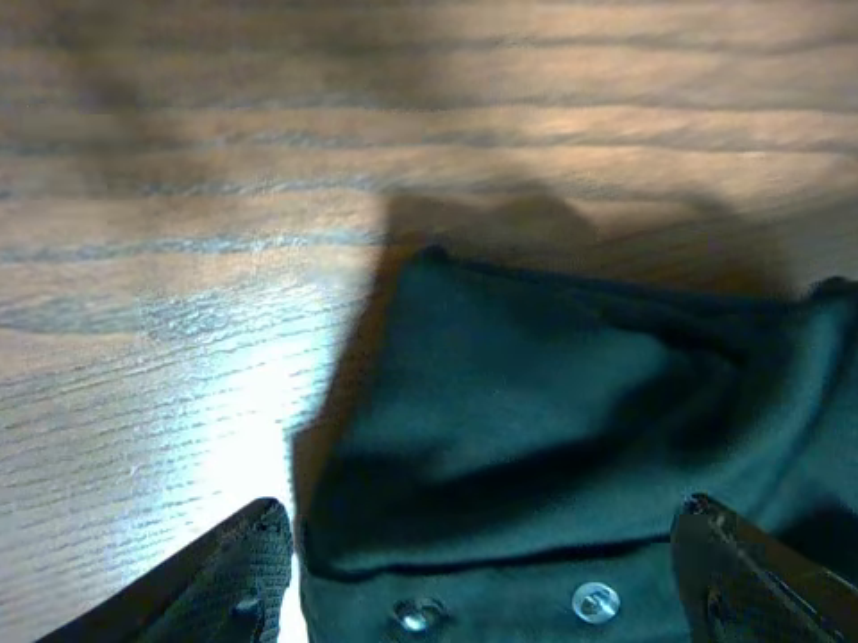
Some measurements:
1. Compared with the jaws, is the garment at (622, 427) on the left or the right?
Right
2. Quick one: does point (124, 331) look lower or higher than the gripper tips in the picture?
Higher
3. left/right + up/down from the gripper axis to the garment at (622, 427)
Right by 4.1 centimeters and down by 2.9 centimeters
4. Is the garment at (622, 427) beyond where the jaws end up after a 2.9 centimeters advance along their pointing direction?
Yes
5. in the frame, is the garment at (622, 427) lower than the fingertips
No
